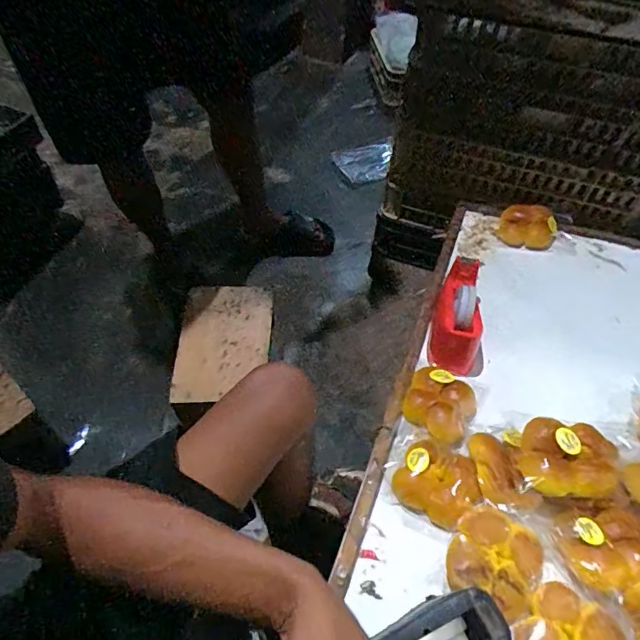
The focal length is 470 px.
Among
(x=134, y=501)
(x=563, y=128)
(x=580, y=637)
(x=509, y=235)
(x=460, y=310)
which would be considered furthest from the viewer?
(x=509, y=235)

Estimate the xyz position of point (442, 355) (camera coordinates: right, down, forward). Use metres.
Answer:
(0.200, 0.059, 0.778)

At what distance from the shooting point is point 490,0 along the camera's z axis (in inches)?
29.59

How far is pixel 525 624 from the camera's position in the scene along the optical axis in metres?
0.55

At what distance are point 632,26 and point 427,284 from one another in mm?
609

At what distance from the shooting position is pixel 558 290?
0.93m

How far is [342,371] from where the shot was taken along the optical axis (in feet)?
3.55

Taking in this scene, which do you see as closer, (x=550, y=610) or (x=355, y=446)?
(x=550, y=610)

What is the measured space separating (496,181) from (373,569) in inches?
31.10

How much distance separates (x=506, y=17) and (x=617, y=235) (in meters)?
0.49

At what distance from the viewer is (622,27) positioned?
30.01 inches

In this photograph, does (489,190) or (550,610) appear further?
(489,190)

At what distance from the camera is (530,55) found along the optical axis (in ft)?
2.68

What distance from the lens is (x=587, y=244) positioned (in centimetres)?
98.6

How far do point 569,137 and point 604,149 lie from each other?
0.223ft

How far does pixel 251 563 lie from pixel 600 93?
3.076ft

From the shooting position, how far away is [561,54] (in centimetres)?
80.5

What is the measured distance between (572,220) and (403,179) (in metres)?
0.38

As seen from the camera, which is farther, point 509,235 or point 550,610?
point 509,235

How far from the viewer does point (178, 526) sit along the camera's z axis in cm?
39.7

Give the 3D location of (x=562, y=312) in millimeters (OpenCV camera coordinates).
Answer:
(458, -14, 898)

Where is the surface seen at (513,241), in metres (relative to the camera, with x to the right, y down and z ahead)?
(0.407, -0.165, 0.997)

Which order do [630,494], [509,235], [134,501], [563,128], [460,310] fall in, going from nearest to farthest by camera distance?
[134,501] < [630,494] < [460,310] < [563,128] < [509,235]
